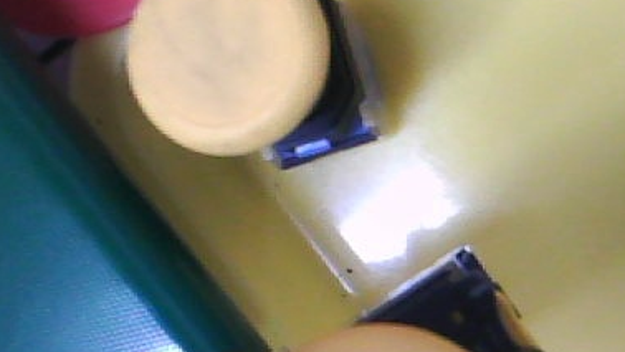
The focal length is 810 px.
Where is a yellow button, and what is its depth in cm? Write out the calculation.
Pixel: (227, 48)
Edge pixels: (128, 51), (328, 51)
Size in pixels = 328 - 128 = 200 px
Real size ≈ 3.8 cm
Depth = focal length * real size / size in pixels = 810 * 3.8 / 200 = 15.4 cm
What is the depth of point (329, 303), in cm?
21.9
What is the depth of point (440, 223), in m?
0.221
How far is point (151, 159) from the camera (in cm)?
20.9
